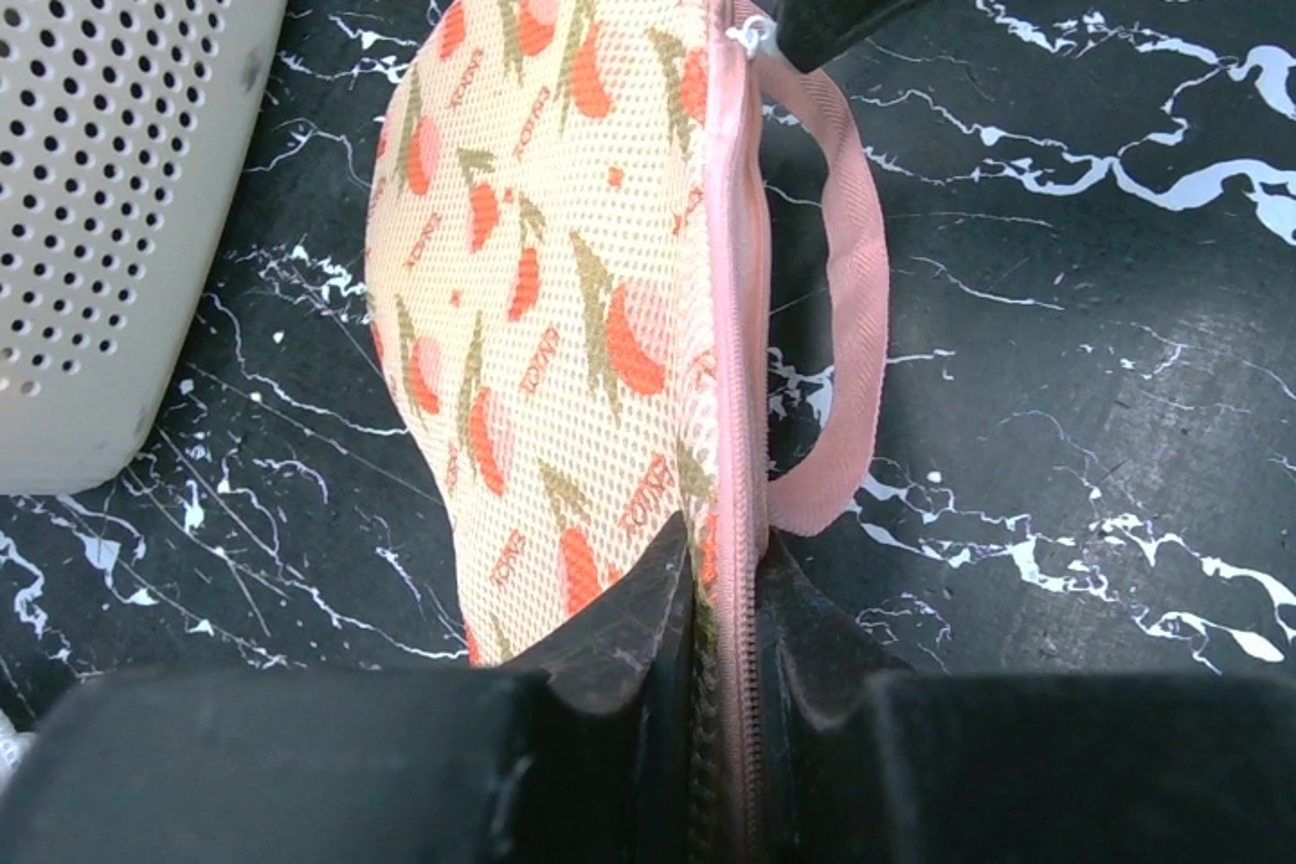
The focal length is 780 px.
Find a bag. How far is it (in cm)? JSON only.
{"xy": [571, 211], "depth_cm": 19.9}
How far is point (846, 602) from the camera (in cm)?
26.6
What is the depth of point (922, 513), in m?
0.264
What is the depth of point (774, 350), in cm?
27.9
